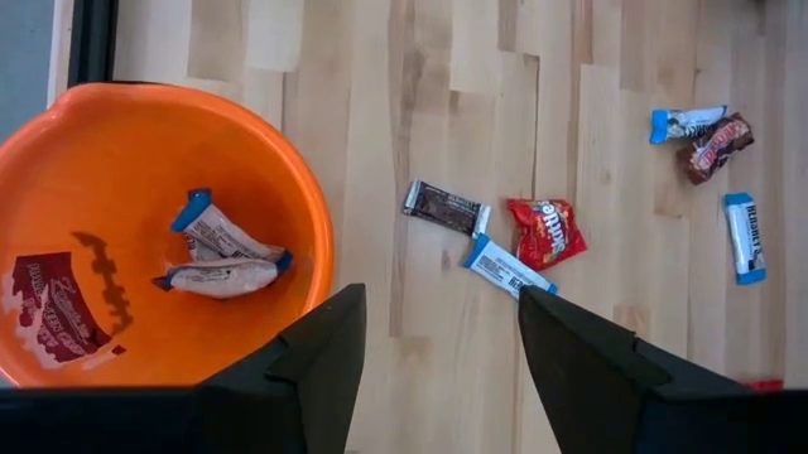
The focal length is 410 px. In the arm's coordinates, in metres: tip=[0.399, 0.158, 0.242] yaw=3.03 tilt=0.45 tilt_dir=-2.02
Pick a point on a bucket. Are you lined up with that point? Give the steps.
Bucket: pixel (130, 144)
Going straight down, the gripper lands at: (376, 273)
Gap right in the image ≈ -0.148 m
Gap up in the image ≈ 0.076 m
Image right, in the arm's axes = (cos(yaw), sin(yaw)) = (cos(3.03), sin(3.03)) = (-0.994, 0.111)
Image up, in the arm's axes = (-sin(yaw), cos(yaw)) = (-0.111, -0.994)
Move = gap right × image right + gap up × image up = -0.148 × (-0.994, 0.111) + 0.076 × (-0.111, -0.994) = (0.139, -0.092) m
New position = tip + move = (0.399, 0.158) + (0.139, -0.092) = (0.538, 0.066) m
Length of the move = √(0.139² + (-0.092)²) = 0.167 m
Lined up (within 0.02 m)? 0.167 ≥ 0.02, so no
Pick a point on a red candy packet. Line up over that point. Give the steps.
Red candy packet: pixel (551, 241)
Going straight down, the gripper lands at: (376, 273)
Gap right in the image ≈ 0.153 m
Gap up in the image ≈ 0.027 m
Image right, in the arm's axes = (cos(yaw), sin(yaw)) = (cos(3.03), sin(3.03)) = (-0.994, 0.111)
Image up, in the arm's axes = (-sin(yaw), cos(yaw)) = (-0.111, -0.994)
Move = gap right × image right + gap up × image up = 0.153 × (-0.994, 0.111) + 0.027 × (-0.111, -0.994) = (-0.155, -0.010) m
New position = tip + move = (0.399, 0.158) + (-0.155, -0.010) = (0.244, 0.148) m
Length of the move = √((-0.155)² + (-0.010)²) = 0.155 m
Lined up to begin with (within 0.02 m)? 0.155 ≥ 0.02, so no
